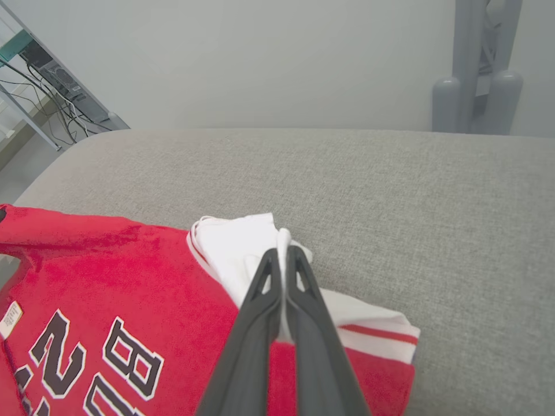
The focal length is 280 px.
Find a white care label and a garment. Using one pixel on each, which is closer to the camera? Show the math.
White care label: pixel (4, 327), depth ≈ 26.9 cm
Garment: pixel (96, 337), depth ≈ 21.8 cm
Depths: 21.8 < 26.9
Closer to the camera: garment
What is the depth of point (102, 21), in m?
0.613
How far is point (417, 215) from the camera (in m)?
0.183
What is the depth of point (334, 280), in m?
0.176
